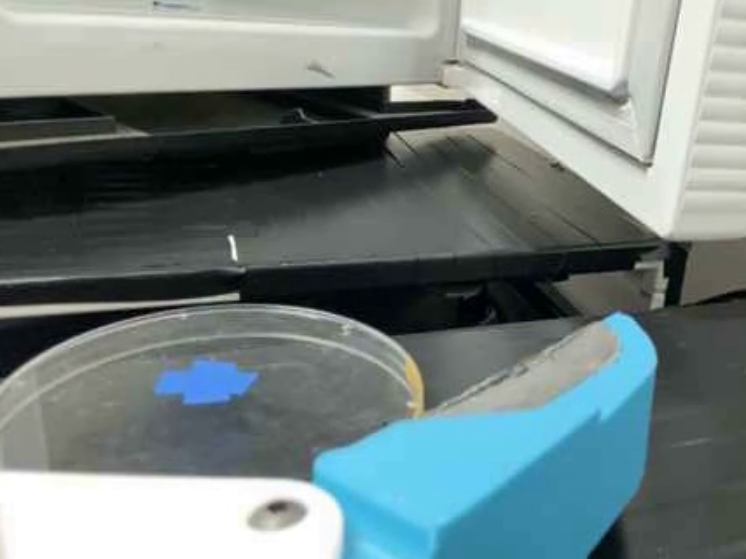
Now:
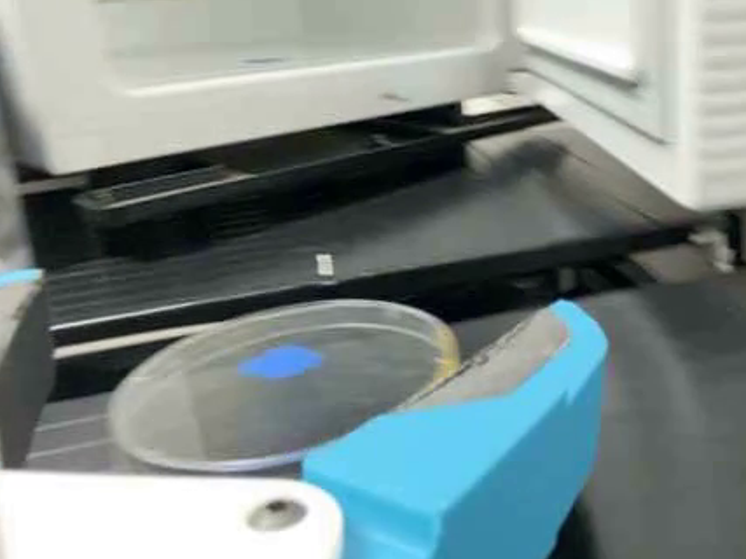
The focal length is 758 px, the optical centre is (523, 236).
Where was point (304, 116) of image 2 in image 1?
[218, 75]
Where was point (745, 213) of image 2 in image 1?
[690, 246]
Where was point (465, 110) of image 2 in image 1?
[393, 96]
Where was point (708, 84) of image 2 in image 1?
[706, 111]
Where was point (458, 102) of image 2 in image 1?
[387, 86]
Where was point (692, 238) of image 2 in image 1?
[637, 265]
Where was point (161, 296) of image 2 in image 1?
[26, 263]
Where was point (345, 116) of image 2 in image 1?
[264, 82]
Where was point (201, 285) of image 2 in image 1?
[78, 255]
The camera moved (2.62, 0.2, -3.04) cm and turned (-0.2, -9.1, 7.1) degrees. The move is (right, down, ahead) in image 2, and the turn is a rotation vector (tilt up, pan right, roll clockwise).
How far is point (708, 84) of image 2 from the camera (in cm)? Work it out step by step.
In image 1: (706, 111)
Lens distortion: small
With the camera's turn undone = (706, 111) rotated by (0.2, 9.1, -7.1) degrees = (821, 71)
Disparity in x = 821 − 708 = 113 px
Pixels from centre = 821 − 523 = 298 px
Depth = (focal length × move right − pixels from centre × move ahead) / disparity = (758 × 2.62 − 298 × (-3.04)) / 113 = (1985.96 − (-905.92)) / 113 = 2891.88 / 113 = 25.6 cm
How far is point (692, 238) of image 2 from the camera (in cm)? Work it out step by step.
In image 1: (637, 265)
Lens distortion: small
With the camera's turn undone = (637, 265) rotated by (0.2, 9.1, -7.1) degrees = (767, 241)
Disparity in x = 767 − 692 = 75 px
Pixels from centre = 767 − 523 = 244 px
Depth = (focal length × move right − pixels from centre × move ahead) / disparity = (758 × 2.62 − 244 × (-3.04)) / 75 = (1985.96 − (-741.76)) / 75 = 2727.72 / 75 = 36.4 cm
